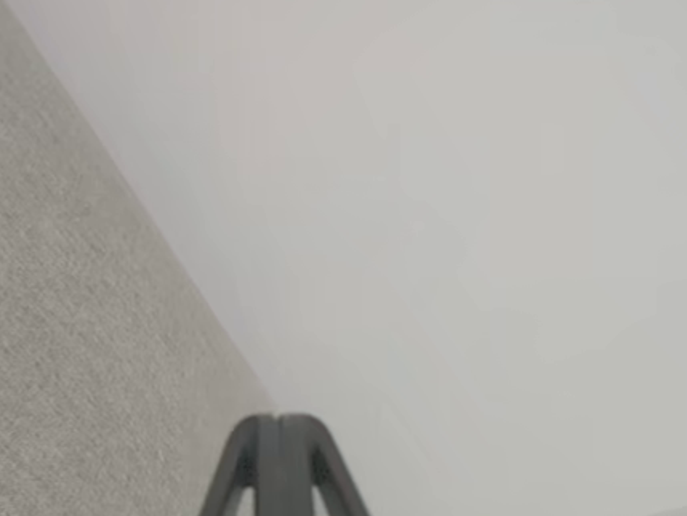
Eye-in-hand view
In this picture, how far from the camera is point <199, 53>? No need to be exact.
21 inches
How much distance separates the camera from point <60, 330>? No need to be exact.
11 inches
How far does the camera sit from point <31, 449>? No need to be exact.
9 inches
nearer the camera? point <447, 513> or point <87, 452>
point <87, 452>
Distance of point <250, 29> from the lens? No need to be exact.
21 inches
How far is point <447, 513> located from point <87, 452>? No need to be exact.
22 inches
In the actual world, point <250, 29> is how far from point <60, 330>? No need to be exact.
12 inches
